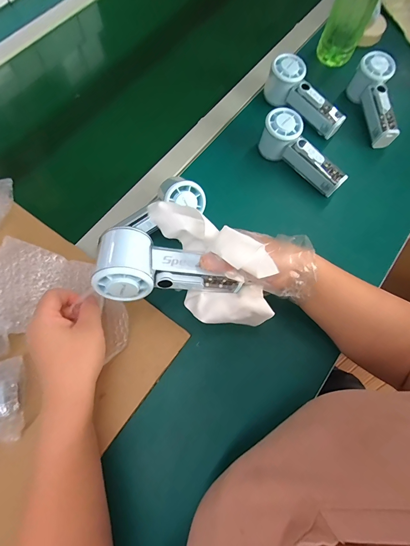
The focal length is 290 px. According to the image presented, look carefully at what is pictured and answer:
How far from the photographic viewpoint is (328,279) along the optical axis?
0.324m

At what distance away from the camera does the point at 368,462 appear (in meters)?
0.206

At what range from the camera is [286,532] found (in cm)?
19.7

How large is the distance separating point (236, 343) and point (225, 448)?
0.131 m

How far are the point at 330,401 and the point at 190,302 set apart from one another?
171mm

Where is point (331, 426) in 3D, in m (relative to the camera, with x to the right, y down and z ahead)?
(0.108, 0.132, 0.246)

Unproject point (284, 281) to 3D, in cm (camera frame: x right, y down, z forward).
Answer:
(8.3, 0.9, 30.0)

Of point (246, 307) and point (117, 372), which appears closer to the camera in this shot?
point (246, 307)

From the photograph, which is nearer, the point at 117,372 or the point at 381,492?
the point at 381,492

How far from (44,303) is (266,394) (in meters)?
0.298

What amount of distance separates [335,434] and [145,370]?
8.65 inches

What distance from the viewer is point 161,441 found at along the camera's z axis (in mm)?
352

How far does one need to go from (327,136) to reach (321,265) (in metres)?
0.282

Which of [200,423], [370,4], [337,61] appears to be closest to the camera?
[200,423]

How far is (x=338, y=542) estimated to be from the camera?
184 millimetres

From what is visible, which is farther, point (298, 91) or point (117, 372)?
point (298, 91)

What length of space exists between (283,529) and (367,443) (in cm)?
8.7

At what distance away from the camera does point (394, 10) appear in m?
0.624

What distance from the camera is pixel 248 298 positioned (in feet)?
1.039

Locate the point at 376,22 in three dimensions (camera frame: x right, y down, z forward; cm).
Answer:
(32.6, -47.5, 54.7)

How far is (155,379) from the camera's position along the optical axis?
1.175 ft

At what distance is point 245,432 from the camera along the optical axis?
374mm

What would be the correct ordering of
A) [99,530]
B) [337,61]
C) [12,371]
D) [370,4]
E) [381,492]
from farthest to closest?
[337,61]
[370,4]
[12,371]
[99,530]
[381,492]
